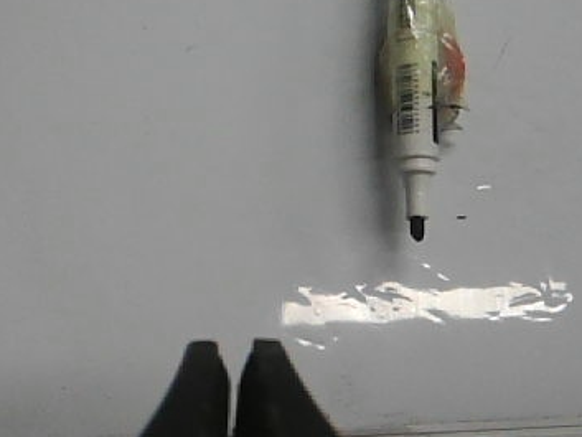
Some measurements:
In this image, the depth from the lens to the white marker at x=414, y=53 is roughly 27 centimeters.
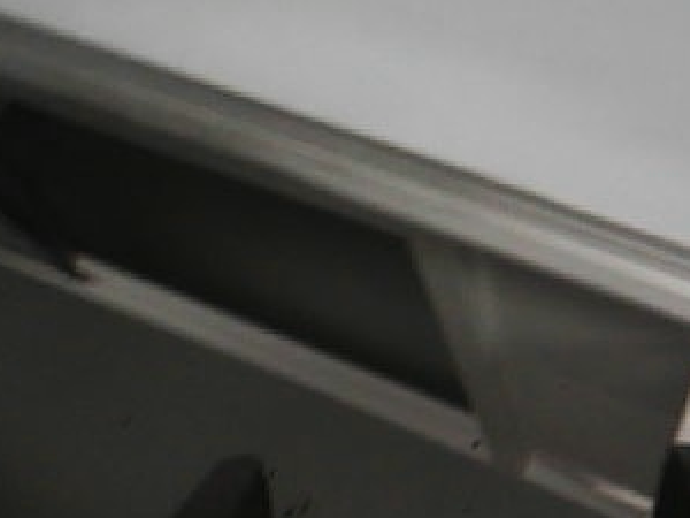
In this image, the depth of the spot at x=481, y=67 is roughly 26 centimeters.
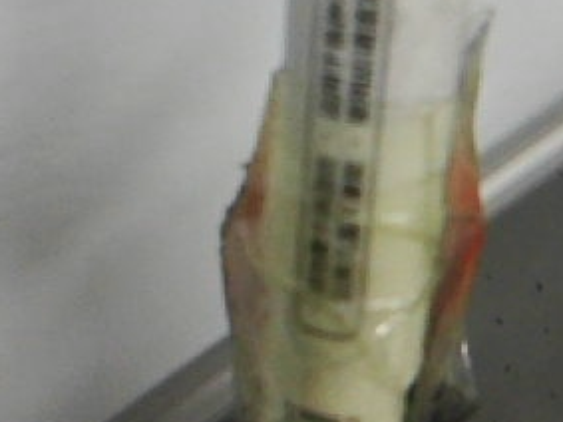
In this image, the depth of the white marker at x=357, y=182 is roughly 7 centimeters.
